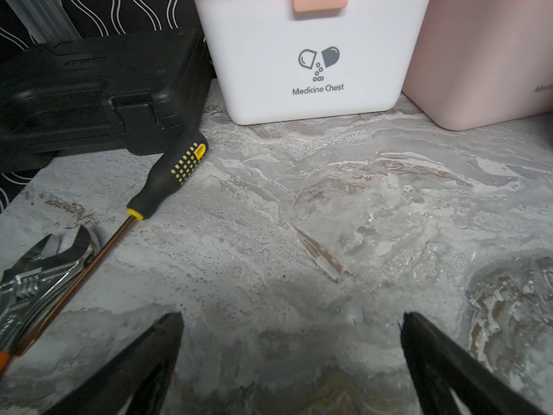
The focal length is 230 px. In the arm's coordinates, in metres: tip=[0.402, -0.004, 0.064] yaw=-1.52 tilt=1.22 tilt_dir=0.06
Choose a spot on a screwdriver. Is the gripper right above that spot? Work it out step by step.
Screwdriver: pixel (171, 170)
Where the gripper would land: (297, 355)
Offset right in the picture: about -0.111 m
Offset up in the picture: about 0.130 m
Picture right, in the arm's axes = (cos(yaw), sin(yaw)) = (cos(-1.52), sin(-1.52)) = (0.051, -0.999)
Picture up, in the arm's axes = (-sin(yaw), cos(yaw)) = (0.999, 0.051)
Move = offset right * picture right + offset up * picture up = -0.111 * (0.051, -0.999) + 0.130 * (0.999, 0.051) = (0.124, 0.118) m
New position = tip + move = (0.402, -0.004) + (0.124, 0.118) = (0.526, 0.114) m
Length of the move = sqrt(0.124^2 + 0.118^2) = 0.171 m
Lined up (within 0.02 m)? 0.171 >= 0.02, so no
